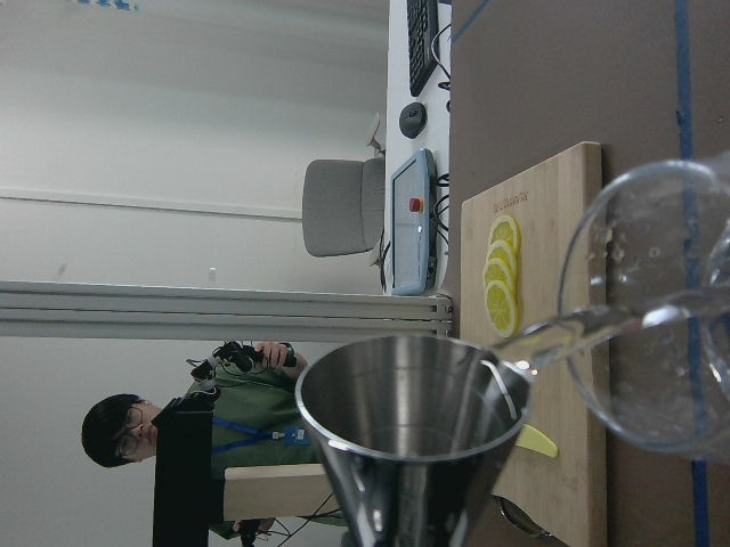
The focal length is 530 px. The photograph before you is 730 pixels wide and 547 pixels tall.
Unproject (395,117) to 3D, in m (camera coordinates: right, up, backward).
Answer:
(0.078, 0.416, -1.391)

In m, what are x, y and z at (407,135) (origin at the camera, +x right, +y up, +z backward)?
(0.097, 0.326, -1.219)

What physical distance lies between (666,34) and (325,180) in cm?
190.2

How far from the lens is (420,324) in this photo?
68.2cm

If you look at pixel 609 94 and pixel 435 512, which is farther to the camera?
pixel 609 94

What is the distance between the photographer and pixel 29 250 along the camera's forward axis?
7.664ft

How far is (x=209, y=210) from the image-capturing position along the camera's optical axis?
99.78 inches

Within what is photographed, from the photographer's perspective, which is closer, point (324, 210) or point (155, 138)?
point (324, 210)

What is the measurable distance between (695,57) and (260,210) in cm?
236.8

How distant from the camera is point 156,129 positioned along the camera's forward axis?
2531mm

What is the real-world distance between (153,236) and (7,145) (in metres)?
0.749

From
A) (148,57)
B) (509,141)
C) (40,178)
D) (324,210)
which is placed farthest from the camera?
(148,57)

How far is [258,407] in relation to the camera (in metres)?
1.642

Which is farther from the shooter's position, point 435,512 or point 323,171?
point 323,171

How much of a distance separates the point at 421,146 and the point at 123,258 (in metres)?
1.768

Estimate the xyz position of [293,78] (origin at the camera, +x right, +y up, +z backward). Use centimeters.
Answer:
(-36.7, 101.6, -271.3)

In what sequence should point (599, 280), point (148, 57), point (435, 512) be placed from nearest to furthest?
1. point (435, 512)
2. point (599, 280)
3. point (148, 57)

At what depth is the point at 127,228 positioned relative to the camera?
2.442 m

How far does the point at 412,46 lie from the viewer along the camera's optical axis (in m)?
1.236

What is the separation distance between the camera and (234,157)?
260.1cm

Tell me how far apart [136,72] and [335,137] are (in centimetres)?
100.2

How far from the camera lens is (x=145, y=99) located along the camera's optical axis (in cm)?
253.6

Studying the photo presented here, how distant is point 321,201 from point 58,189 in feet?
4.019
